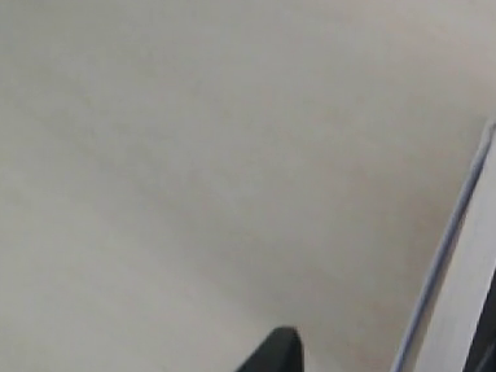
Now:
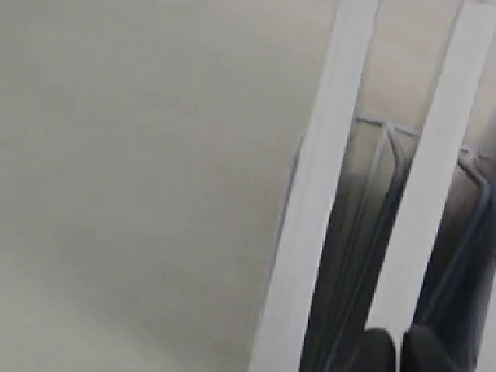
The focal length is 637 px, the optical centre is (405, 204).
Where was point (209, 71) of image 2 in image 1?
[361, 82]
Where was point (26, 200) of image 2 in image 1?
[194, 199]
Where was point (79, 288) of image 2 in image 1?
[236, 284]
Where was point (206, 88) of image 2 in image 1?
[358, 98]
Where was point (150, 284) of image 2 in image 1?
[300, 285]
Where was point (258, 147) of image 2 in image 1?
[405, 156]
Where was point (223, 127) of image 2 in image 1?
[372, 136]
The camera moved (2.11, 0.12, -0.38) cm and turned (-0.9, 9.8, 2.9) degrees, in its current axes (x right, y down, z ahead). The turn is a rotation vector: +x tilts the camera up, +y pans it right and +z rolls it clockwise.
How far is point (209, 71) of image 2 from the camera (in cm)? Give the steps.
In image 1: (361, 82)
Lens distortion: small
Corrected for the turn = (361, 82) rotated by (0.9, -9.8, -2.9) degrees = (242, 73)
Shift in x = 242 - 209 = 33 px
Pixels from centre = 242 - 405 = -163 px
Depth = (focal length × move right - pixels from centre × move ahead) / shift = (637 × 2.11 - (-163) × (-0.38)) / 33 = (1344.07 - 61.94) / 33 = 1282.13 / 33 = 38.9 cm
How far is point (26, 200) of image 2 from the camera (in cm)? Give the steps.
In image 1: (194, 199)
Lens distortion: too large to triangulate
Estimated depth ≈ 35.1 cm
